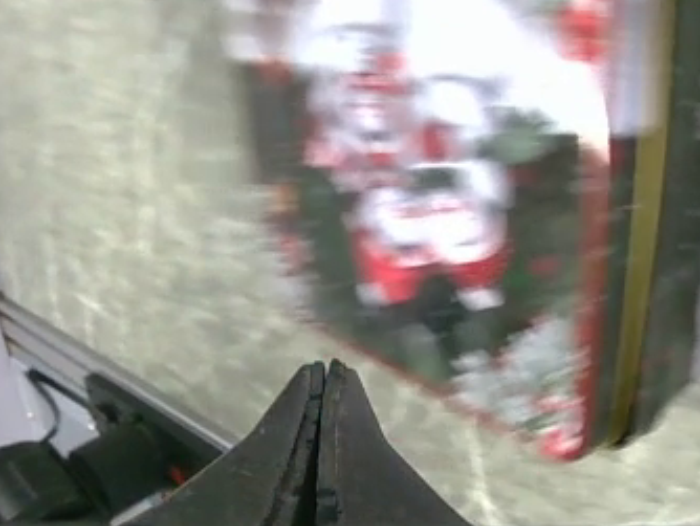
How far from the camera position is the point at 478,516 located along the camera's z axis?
40.8 cm

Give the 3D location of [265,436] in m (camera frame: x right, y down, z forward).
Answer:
(-0.011, 0.022, 0.106)

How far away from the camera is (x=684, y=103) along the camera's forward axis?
215 mm

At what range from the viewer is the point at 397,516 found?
0.08 meters

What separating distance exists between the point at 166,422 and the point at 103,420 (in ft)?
0.31

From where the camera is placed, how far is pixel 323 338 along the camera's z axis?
1.471 ft

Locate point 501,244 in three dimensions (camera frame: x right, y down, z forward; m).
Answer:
(0.045, -0.005, 0.245)

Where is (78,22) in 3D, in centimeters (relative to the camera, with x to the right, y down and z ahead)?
(-16.9, -15.0, 51.7)

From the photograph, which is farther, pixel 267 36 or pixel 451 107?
pixel 267 36

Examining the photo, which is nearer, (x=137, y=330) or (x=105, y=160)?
(x=105, y=160)

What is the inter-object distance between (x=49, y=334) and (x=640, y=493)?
585 mm

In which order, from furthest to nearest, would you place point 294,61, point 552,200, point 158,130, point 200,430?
point 200,430 > point 158,130 > point 294,61 > point 552,200

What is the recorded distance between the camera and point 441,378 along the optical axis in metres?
0.29

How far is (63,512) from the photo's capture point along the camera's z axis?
22.19 inches

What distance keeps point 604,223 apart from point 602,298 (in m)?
0.02

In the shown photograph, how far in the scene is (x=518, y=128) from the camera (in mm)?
225

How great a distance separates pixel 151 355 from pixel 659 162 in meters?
0.47

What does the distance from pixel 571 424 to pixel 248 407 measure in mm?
326

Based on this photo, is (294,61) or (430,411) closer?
(294,61)

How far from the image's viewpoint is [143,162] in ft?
1.71

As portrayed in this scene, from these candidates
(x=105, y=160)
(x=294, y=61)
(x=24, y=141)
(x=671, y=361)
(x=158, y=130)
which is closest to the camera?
(x=671, y=361)

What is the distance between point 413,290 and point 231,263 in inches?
8.84

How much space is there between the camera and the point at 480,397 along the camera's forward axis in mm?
274
